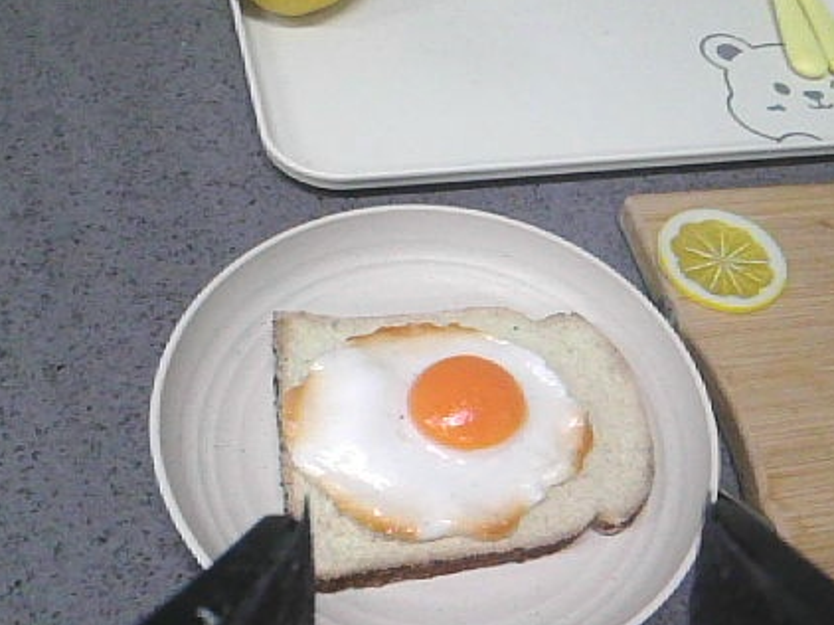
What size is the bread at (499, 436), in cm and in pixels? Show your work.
Physical size ≈ 13.2 cm
Opposite edges: (282, 453), (646, 425)
Size in pixels = √((646 - 282)² + (453 - 425)²) = 365 px
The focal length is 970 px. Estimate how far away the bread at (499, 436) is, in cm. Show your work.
Distance from the camera = focal length × physical size / size in pixels = 970 × 13.2 / 365 = 35.1 cm
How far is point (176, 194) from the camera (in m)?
0.416
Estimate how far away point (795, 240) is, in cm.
44.2
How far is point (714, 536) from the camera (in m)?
0.107
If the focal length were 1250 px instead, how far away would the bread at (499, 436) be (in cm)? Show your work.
Distance from the camera = focal length × physical size / size in pixels = 1250 × 13.2 / 365 = 45.2 cm
